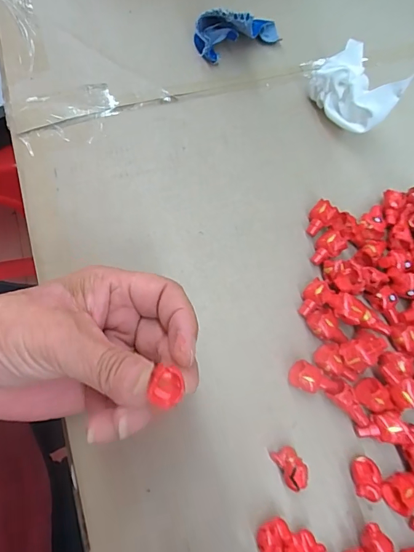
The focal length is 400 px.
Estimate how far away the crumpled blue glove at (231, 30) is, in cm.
32.9
